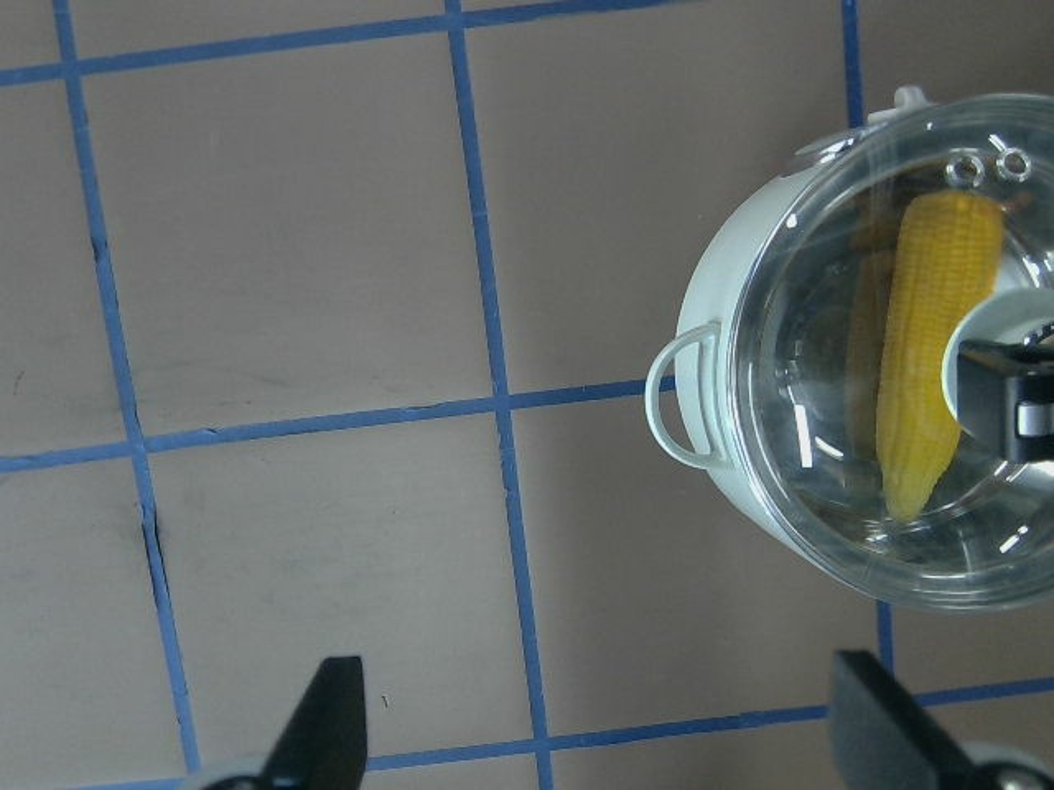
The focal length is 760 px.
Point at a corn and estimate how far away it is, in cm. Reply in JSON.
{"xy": [949, 246], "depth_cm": 39.3}
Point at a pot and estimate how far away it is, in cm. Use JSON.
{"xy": [979, 552], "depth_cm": 39.6}
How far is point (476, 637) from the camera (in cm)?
51.4
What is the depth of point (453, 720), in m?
0.52
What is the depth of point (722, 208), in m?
0.48
